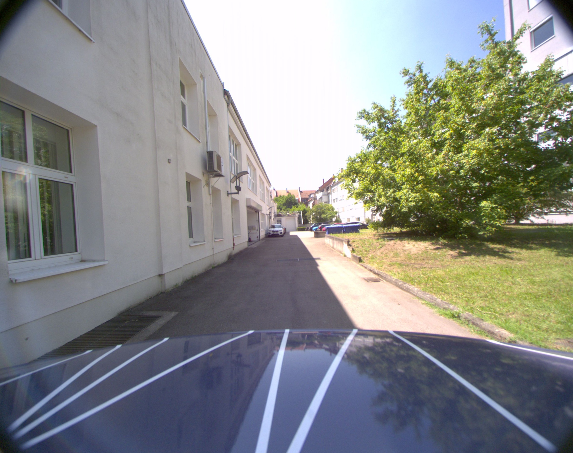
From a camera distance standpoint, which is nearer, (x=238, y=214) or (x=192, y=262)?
(x=192, y=262)

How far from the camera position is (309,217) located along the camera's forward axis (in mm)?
56916

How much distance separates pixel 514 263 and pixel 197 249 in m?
9.09

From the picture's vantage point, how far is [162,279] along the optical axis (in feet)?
15.5

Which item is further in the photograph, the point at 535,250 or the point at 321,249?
the point at 321,249

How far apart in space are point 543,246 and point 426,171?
13.7 feet

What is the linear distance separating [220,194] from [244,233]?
5262 mm

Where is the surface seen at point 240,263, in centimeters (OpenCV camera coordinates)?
(-224, 166, 965)

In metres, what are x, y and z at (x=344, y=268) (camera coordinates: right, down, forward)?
(2.19, 1.53, 7.72)

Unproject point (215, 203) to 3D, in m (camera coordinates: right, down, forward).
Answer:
(-3.28, -1.16, 9.22)

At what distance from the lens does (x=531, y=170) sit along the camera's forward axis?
698 cm

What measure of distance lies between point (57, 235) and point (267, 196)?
29.4 meters

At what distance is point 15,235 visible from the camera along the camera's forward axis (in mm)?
2623

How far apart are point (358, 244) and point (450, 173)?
4.30 m

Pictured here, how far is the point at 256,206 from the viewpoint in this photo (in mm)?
17659

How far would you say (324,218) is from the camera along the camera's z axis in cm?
5668

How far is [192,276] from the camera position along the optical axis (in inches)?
251

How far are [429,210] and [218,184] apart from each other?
8.97 metres

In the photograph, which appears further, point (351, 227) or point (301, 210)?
point (301, 210)

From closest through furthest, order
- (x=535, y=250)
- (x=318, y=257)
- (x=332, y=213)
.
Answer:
(x=535, y=250), (x=318, y=257), (x=332, y=213)

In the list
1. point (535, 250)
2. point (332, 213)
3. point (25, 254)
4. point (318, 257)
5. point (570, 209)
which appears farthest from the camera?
point (332, 213)

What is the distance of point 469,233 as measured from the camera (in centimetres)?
744

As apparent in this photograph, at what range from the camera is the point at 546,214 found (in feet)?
39.9
